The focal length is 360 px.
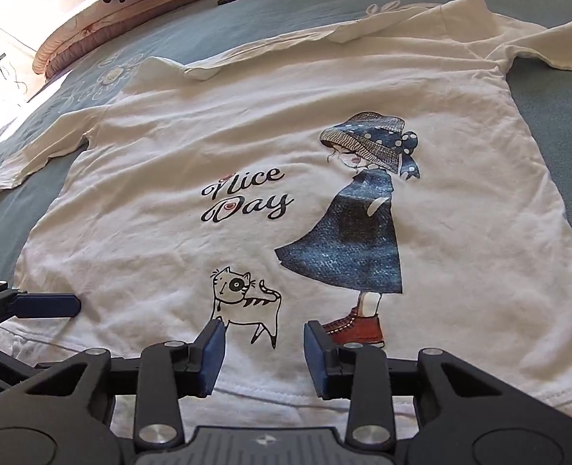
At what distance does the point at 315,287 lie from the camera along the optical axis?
0.188 m

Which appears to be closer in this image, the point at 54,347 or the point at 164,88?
the point at 54,347

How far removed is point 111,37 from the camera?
40.31 inches

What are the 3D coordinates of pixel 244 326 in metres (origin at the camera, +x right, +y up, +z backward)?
(-0.022, -0.050, -0.188)

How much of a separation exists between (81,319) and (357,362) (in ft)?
0.741

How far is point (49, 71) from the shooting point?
1156mm

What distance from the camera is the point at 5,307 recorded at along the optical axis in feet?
0.638

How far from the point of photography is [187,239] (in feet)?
0.794

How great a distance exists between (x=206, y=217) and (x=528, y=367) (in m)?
0.217

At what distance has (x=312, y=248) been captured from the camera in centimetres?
20.6

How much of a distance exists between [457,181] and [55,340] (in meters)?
0.303

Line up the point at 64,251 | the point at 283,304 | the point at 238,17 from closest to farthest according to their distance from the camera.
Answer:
the point at 283,304 → the point at 64,251 → the point at 238,17

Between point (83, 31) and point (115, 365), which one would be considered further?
point (83, 31)

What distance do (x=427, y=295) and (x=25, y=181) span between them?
57.3 centimetres

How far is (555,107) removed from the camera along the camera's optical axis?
0.210 m

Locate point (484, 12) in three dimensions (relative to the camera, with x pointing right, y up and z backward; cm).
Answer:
(22.0, 24.2, -29.7)

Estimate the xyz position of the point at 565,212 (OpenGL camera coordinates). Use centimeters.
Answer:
(15.5, 1.2, -15.5)

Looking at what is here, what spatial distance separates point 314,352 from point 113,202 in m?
0.270

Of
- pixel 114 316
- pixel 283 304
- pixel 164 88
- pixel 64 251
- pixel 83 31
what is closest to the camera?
pixel 283 304

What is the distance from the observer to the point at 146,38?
29.83 inches

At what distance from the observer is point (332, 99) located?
28.1cm

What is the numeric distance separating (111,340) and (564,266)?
0.270 meters
